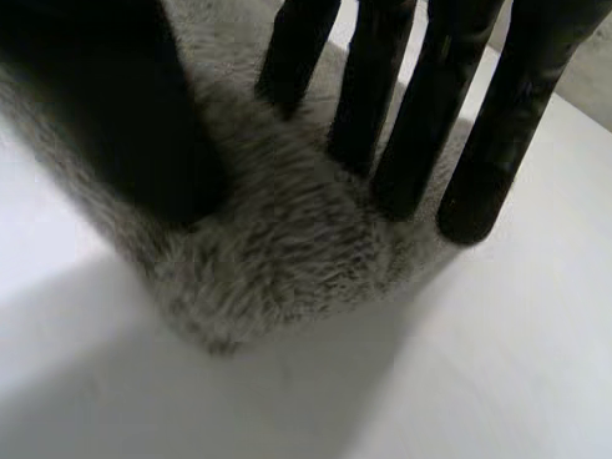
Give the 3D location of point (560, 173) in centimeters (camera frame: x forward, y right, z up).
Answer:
(46.0, 24.0, 5.2)

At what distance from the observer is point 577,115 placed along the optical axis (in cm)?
56.0

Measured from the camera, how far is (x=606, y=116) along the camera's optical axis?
0.585 metres

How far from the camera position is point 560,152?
0.485m

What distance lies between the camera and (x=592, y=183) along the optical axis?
47.2 centimetres

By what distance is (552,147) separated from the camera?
1.596 ft

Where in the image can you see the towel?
(278, 256)

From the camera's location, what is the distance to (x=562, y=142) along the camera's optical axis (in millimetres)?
500

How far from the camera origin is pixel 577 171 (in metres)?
0.474

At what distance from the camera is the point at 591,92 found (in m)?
0.588
